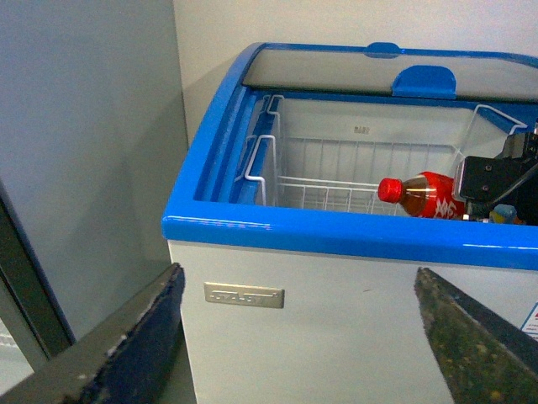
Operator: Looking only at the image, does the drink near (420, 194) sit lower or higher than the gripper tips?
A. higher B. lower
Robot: A
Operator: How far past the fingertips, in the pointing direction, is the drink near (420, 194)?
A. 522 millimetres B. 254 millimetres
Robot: B
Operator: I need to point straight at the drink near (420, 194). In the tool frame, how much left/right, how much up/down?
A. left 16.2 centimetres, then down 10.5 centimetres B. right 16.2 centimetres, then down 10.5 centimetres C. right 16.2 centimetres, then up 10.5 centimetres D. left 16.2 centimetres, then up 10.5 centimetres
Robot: B
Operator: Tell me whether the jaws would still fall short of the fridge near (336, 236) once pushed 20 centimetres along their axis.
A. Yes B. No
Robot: B
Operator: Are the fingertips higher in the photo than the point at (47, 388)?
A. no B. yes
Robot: B
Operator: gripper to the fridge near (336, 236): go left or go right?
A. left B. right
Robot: B
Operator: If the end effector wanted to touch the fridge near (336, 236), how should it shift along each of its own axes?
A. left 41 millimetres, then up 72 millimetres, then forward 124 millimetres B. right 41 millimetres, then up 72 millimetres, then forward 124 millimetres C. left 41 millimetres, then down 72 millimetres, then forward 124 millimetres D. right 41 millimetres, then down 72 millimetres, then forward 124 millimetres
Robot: D
